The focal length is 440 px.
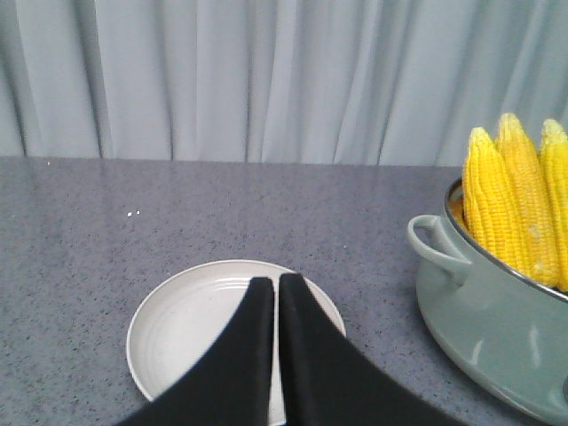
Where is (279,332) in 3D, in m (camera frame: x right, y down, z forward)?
(0.001, 0.033, 0.106)

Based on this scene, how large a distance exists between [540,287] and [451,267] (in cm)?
6.5

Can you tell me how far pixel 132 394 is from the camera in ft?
1.228

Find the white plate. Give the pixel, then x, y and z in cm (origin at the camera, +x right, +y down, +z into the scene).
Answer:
[191,329], at (-8.0, 13.0, 42.5)

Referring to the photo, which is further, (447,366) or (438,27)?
(438,27)

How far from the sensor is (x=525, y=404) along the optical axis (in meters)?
0.348

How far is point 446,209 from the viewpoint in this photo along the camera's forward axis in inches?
15.94

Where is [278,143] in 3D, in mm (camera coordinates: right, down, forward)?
(6, -90, 772)

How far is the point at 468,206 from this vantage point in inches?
16.52

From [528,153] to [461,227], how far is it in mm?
136

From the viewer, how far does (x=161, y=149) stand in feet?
2.524

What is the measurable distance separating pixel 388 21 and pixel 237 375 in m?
0.713

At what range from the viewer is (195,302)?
1.486 feet

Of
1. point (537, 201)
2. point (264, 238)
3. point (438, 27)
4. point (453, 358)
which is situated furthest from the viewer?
point (438, 27)

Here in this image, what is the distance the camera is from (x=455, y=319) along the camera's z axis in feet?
1.255

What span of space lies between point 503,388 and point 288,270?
0.221 m

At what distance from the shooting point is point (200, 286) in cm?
46.8

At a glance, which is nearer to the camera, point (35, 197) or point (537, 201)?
point (537, 201)
